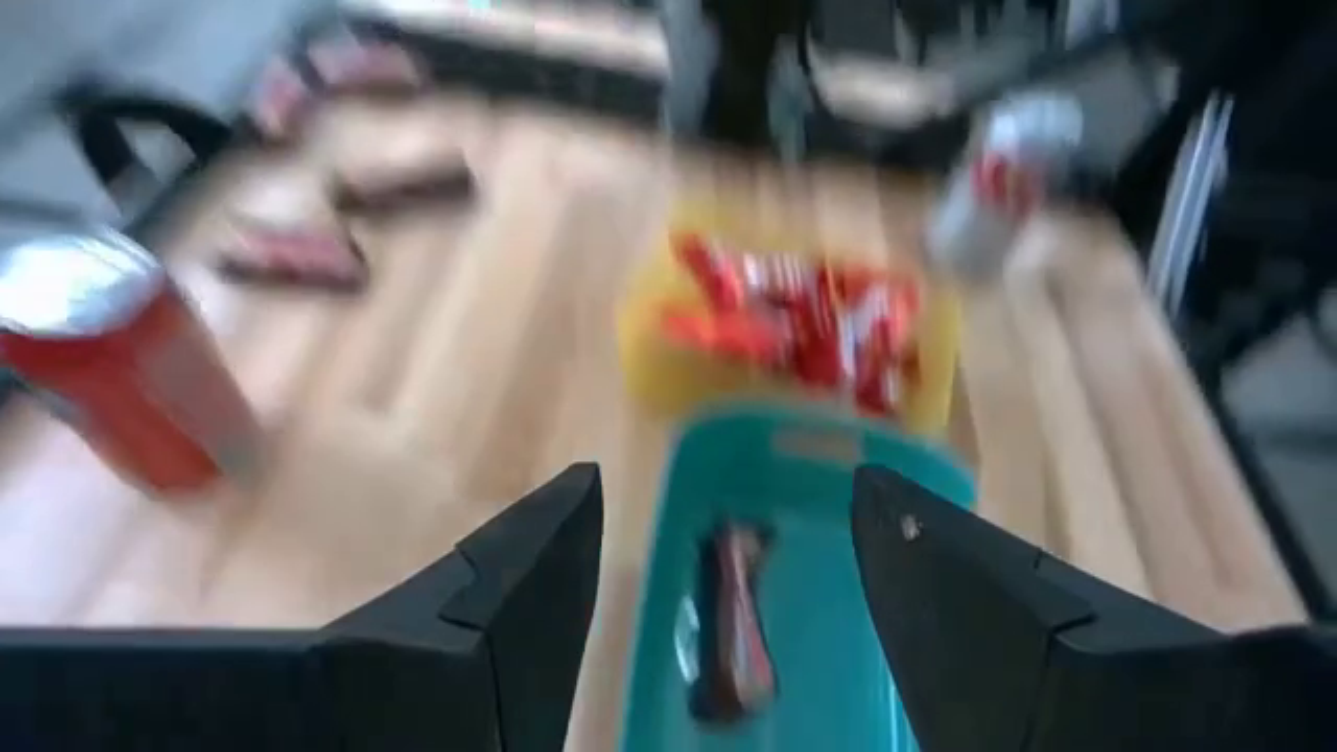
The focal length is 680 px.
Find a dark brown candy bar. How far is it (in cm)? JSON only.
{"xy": [280, 253], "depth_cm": 42.0}
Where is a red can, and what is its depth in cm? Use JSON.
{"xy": [109, 347], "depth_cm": 25.4}
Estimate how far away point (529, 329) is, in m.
0.44
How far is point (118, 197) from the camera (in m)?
0.44
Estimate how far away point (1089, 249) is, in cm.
58.4
